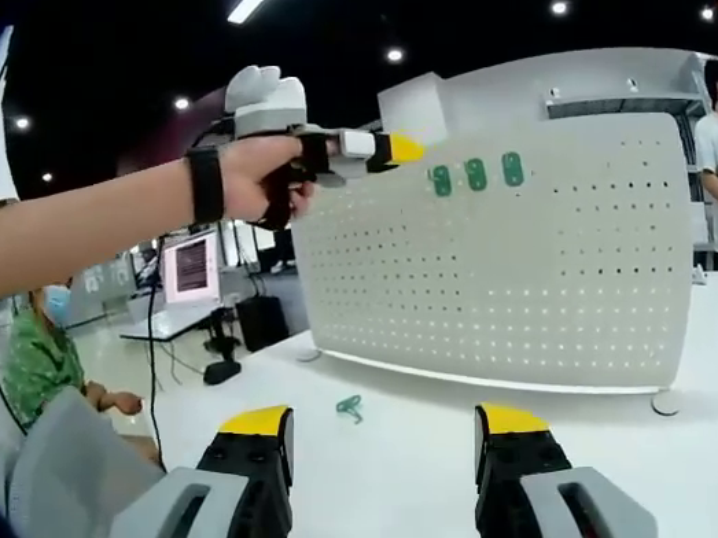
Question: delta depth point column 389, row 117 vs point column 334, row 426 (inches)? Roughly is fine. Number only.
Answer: 95

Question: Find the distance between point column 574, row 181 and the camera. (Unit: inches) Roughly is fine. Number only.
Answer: 10

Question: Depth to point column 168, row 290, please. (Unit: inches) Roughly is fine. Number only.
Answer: 36

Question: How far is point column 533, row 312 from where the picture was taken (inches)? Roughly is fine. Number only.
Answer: 13

